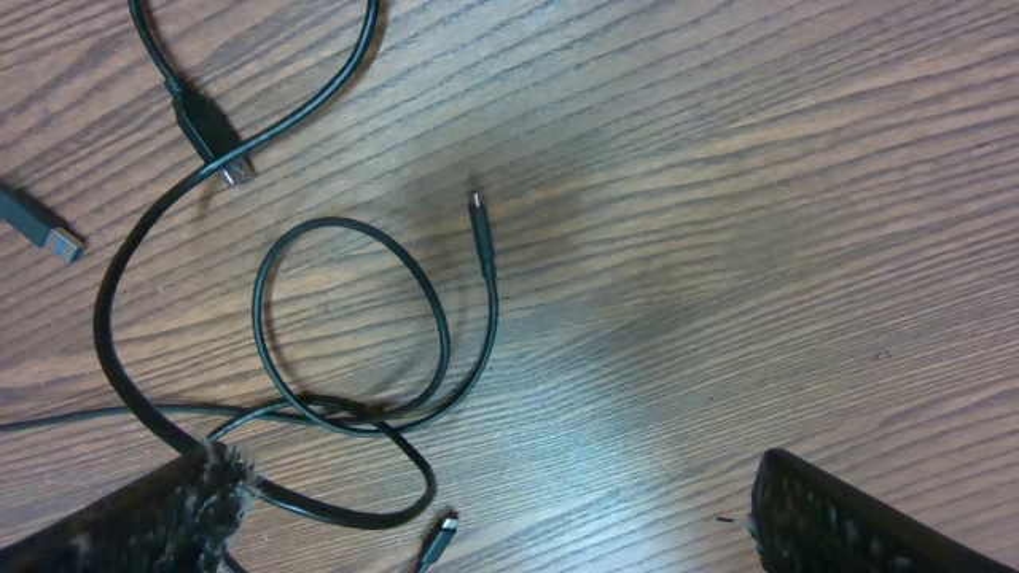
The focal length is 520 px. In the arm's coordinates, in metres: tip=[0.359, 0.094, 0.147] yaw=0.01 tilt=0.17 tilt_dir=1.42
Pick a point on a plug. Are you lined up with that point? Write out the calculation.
Plug: pixel (203, 121)
Spot straight below the gripper: (498, 273)
Offset right in the picture ~ -0.126 m
Offset up in the picture ~ 0.067 m
Picture right, in the arm's axes = (cos(yaw), sin(yaw)) = (cos(0.01), sin(0.01)) = (1.000, 0.010)
Picture up, in the arm's axes = (-sin(yaw), cos(yaw)) = (-0.010, 1.000)
Move = offset right * picture right + offset up * picture up = -0.126 * (1.000, 0.010) + 0.067 * (-0.010, 1.000) = (-0.127, 0.066) m
Goal = tip + move = (0.359, 0.094) + (-0.127, 0.066) = (0.232, 0.160) m
Length of the move = sqrt((-0.127)**2 + 0.066**2) = 0.143 m
Lined up (within 0.02 m)? 0.143 >= 0.02, so no
